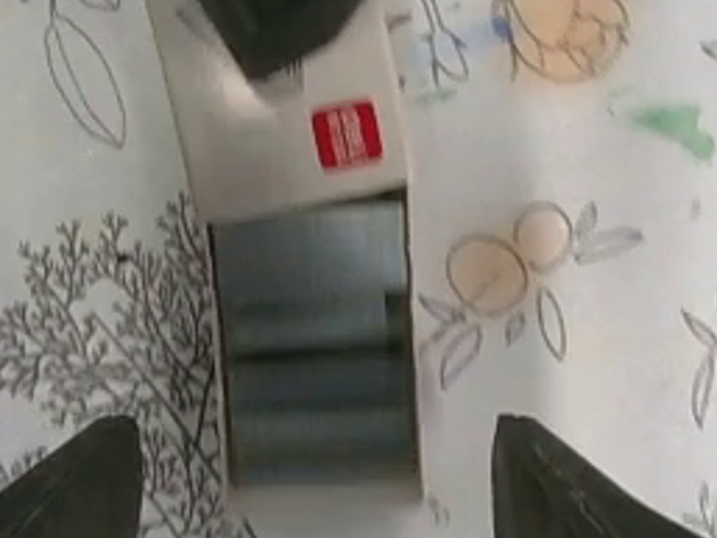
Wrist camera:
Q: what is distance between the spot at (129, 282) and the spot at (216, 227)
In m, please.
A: 0.019 m.
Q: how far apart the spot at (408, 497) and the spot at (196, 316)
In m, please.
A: 0.044 m.
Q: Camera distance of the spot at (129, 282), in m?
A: 0.168 m.
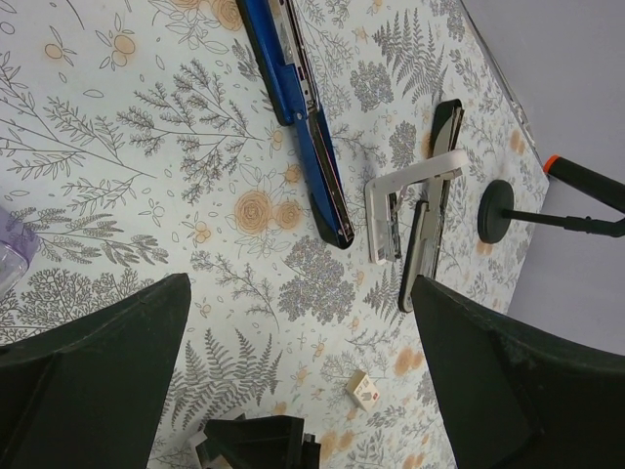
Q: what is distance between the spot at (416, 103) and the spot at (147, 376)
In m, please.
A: 0.456 m.
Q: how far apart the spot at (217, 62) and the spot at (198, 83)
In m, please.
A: 0.024 m.
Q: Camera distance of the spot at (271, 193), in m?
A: 0.351 m.
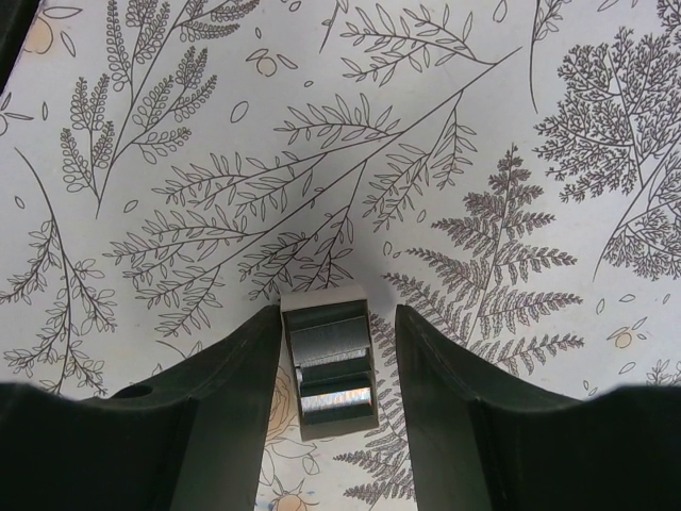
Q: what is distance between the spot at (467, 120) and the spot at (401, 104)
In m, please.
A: 0.024 m.
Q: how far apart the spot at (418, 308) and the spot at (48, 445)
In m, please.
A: 0.135 m.
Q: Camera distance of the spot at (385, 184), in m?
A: 0.146 m.
